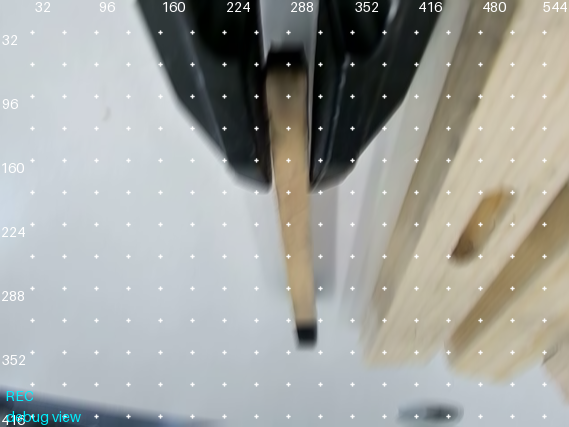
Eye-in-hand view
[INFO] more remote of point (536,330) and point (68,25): Point (536,330).
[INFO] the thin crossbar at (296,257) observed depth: 12 cm.
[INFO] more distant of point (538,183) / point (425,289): Point (425,289).
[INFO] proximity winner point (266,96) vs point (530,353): Point (266,96).
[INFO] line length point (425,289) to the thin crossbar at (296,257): 6 cm.
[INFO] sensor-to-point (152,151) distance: 12 cm.
